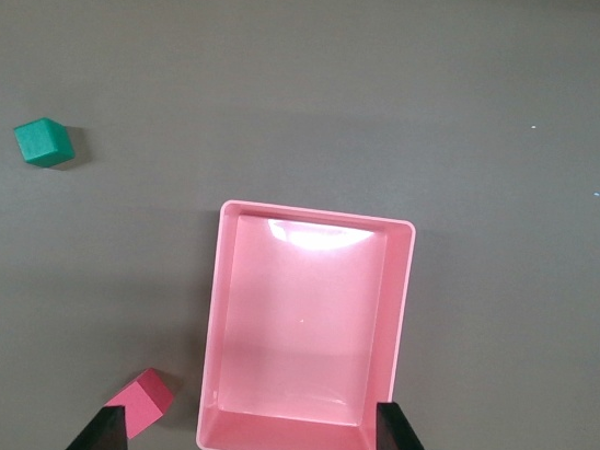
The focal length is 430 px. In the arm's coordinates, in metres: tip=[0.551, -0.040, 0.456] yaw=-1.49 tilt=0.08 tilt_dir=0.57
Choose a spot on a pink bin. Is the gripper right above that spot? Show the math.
Pink bin: at (400, 310)
Where the gripper would land: (281, 283)
Offset right in the picture: about 0.151 m
Offset up in the picture: about -0.024 m
Picture right, in the arm's axes = (cos(yaw), sin(yaw)) = (cos(-1.49), sin(-1.49)) = (0.081, -0.997)
Picture up, in the arm's axes = (-sin(yaw), cos(yaw)) = (0.997, 0.081)
Move = offset right * picture right + offset up * picture up = 0.151 * (0.081, -0.997) + (-0.024) * (0.997, 0.081) = (-0.012, -0.152) m
Goal = tip + move = (0.551, -0.040) + (-0.012, -0.152) = (0.539, -0.192) m
Length of the move = sqrt((-0.012)^2 + (-0.152)^2) = 0.152 m
Lined up (within 0.02 m)? 0.152 >= 0.02, so no
